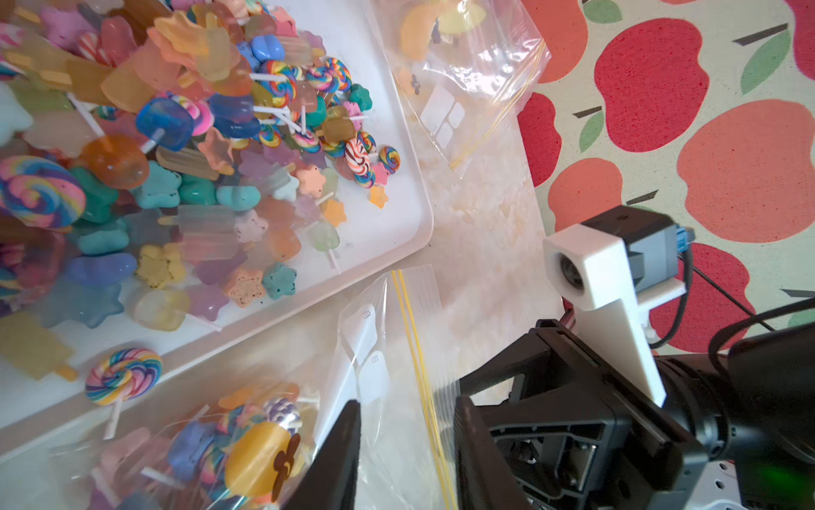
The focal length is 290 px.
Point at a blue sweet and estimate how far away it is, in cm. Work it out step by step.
Position in the image: (157, 194)
Edges: (150, 208), (170, 170)
Span in the image = √((170 − 150)² + (208 − 170)²) = 43 px
Real span ≈ 2.1 cm
Distance = focal length × real span / span in the image = 290 × 2.1 / 43 = 14.2 cm
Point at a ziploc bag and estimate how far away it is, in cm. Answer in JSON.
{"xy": [439, 30], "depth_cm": 30.9}
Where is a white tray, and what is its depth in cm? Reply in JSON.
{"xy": [380, 236], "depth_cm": 27.3}
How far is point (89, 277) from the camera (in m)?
0.13
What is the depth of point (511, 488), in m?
0.06
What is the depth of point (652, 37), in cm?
44.7
